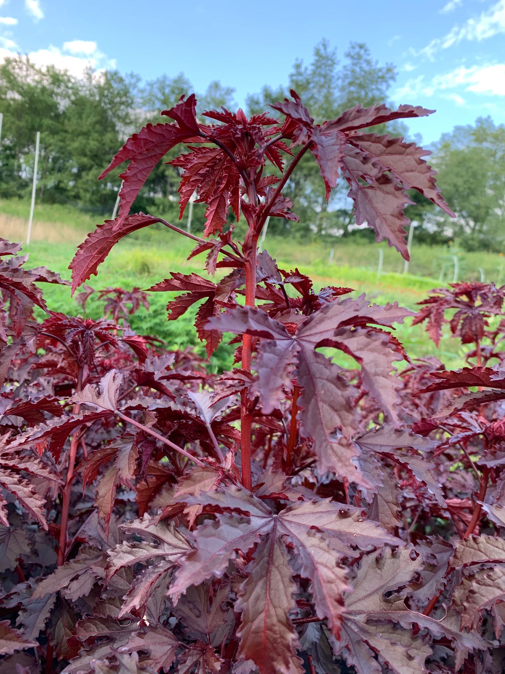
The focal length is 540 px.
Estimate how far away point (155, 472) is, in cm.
62.3
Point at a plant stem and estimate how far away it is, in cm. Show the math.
Position in the image: (246, 367)
Edge pixels: (246, 488), (252, 234)
Apparent size = sqrt((252 - 246)**2 + (488 - 234)**2) = 254 px
Actual size ~ 24.8 cm
Depth = focal length * actual size / apparent size = 540 * 24.8 / 254 = 52.7 cm
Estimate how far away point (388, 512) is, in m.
0.554
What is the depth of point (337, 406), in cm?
41.3
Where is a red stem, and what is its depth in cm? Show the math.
Position in the image: (68, 483)
Edge pixels: (59, 565), (80, 367)
Apparent size = sqrt((80 - 59)**2 + (565 - 367)**2) = 199 px
Actual size ~ 25.2 cm
Depth = focal length * actual size / apparent size = 540 * 25.2 / 199 = 68.4 cm
